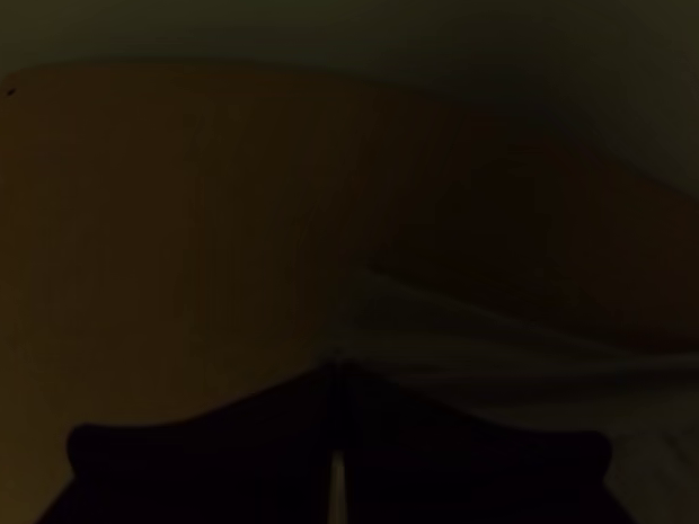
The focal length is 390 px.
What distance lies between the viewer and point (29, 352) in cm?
14.4

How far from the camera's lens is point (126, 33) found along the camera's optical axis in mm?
226

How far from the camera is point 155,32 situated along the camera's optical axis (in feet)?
0.758

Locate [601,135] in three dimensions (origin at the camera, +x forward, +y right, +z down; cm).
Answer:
(31.9, 25.5, -12.9)

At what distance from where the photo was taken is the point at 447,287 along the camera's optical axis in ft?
0.668

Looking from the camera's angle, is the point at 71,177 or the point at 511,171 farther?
the point at 511,171

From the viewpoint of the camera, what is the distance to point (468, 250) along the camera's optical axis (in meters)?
0.217

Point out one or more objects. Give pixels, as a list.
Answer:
- t-shirt (520, 355)

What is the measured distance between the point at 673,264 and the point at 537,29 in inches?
9.27

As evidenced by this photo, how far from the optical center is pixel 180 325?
6.64 inches

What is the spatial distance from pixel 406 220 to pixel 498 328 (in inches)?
3.09

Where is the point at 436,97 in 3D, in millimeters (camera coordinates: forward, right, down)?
(270, 66, -124)

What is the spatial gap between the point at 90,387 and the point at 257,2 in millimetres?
257

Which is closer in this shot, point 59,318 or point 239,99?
point 59,318

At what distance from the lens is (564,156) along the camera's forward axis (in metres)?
0.277

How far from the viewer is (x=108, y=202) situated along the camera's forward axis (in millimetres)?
185

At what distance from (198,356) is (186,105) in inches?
6.32
